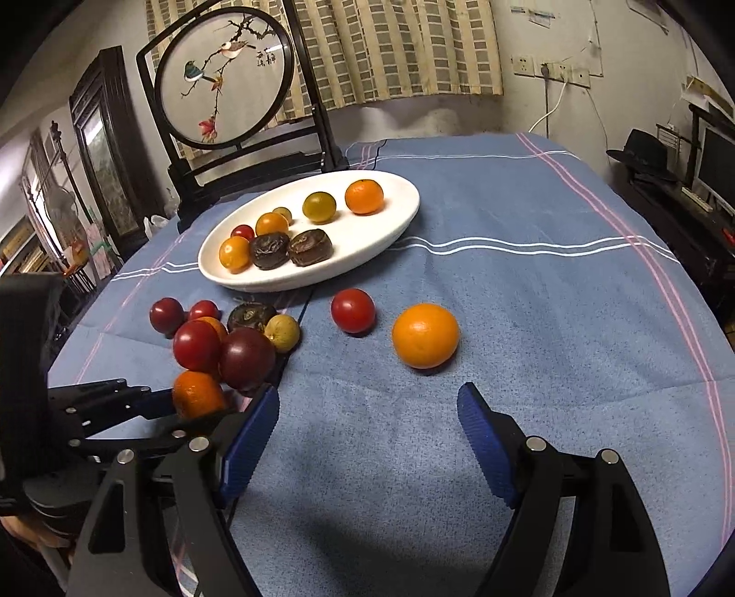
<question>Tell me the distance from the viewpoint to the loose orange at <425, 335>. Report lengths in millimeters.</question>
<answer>Estimated at 148 mm.</answer>
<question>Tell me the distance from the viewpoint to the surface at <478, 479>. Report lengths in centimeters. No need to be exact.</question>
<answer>Its depth is about 11 cm.</answer>
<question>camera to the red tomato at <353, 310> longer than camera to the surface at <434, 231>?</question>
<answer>no</answer>
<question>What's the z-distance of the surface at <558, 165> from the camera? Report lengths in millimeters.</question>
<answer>343 mm.</answer>
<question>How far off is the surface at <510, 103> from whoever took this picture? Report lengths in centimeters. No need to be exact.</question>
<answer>Somewhere near 75 cm.</answer>
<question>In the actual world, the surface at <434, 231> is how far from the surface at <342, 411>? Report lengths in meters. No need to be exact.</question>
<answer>I get 0.20 m.</answer>
